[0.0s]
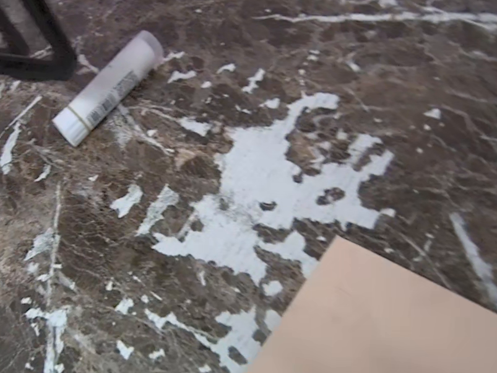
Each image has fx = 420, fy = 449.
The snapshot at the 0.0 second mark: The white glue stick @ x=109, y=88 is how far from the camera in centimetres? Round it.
29
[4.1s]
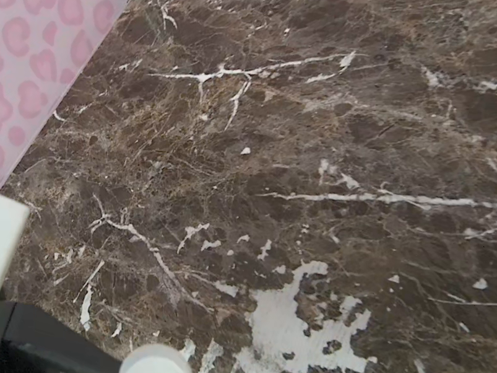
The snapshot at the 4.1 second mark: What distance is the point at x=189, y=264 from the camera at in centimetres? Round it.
42
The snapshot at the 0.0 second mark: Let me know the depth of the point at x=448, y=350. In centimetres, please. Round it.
20
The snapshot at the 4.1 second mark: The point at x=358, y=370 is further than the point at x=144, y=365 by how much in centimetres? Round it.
20
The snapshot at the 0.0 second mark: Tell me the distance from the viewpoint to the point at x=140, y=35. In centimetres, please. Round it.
31
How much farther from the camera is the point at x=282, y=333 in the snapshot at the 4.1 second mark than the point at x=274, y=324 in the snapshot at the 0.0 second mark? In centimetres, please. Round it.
15
